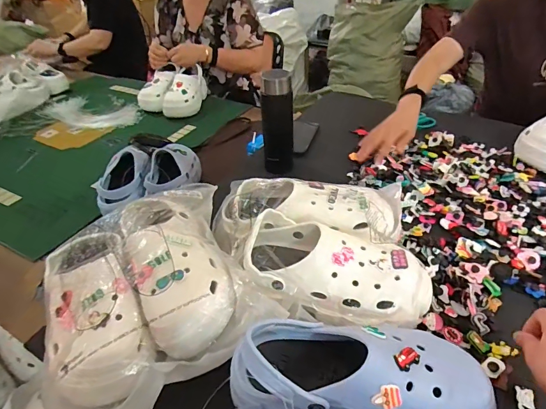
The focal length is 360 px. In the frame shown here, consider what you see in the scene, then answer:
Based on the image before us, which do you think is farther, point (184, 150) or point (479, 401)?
point (184, 150)

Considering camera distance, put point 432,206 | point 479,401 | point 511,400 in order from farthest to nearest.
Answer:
1. point 432,206
2. point 511,400
3. point 479,401

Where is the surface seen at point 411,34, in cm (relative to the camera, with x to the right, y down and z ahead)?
(92.7, -114.0, 235.2)

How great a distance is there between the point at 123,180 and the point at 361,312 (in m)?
0.613

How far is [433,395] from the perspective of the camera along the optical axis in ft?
1.069

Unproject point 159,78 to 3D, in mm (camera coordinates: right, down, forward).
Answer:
(-409, -456, 1296)

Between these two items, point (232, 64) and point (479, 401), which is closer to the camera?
point (479, 401)

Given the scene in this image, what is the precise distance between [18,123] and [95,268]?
1.059 metres

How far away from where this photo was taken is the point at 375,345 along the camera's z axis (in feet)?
1.118

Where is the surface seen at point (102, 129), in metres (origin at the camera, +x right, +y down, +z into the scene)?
(-0.562, -0.249, 1.193)

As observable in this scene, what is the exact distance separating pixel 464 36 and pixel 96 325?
1040mm

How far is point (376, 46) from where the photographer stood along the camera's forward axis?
89.01 inches

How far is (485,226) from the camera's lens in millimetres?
605

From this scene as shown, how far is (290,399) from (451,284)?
30.3 centimetres

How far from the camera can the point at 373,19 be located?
6.938 ft

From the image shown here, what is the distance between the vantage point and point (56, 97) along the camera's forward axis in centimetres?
139.5

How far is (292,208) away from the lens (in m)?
0.509

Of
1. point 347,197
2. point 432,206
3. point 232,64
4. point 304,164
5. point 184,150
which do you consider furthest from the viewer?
point 232,64

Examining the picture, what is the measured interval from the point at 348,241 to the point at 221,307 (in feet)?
0.588

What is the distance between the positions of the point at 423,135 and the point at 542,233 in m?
0.383

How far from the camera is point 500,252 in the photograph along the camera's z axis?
54.7 centimetres

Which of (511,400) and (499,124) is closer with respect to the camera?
(511,400)

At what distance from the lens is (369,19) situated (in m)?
2.128
